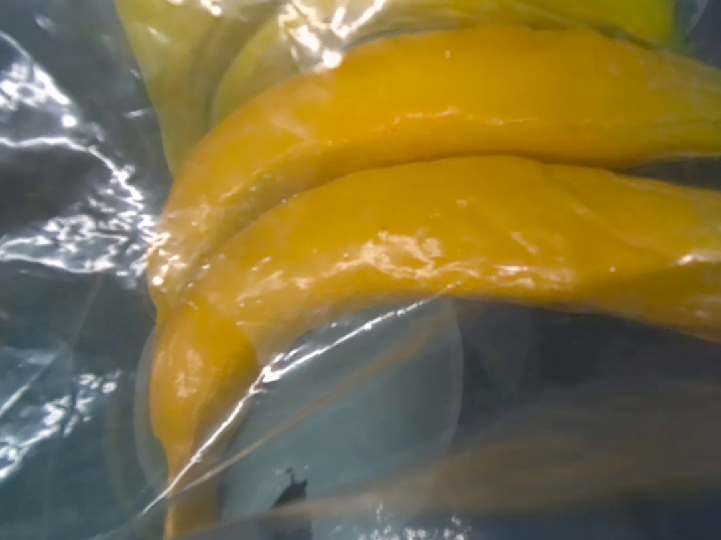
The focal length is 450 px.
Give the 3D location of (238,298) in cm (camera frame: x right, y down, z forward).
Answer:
(-2.8, 0.6, 11.5)

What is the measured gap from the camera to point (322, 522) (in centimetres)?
11.7

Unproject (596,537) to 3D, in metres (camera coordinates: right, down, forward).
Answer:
(0.053, 0.056, 0.094)

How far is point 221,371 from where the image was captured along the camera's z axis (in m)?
0.121

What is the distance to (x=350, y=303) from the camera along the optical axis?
10.6 cm

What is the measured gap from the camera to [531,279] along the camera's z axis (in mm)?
88

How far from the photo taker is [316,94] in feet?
0.326

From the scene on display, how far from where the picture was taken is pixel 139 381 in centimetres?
14.4

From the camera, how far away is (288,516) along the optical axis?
9.0cm

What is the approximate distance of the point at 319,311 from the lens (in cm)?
11.0

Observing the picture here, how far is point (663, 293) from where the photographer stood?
3.33 inches
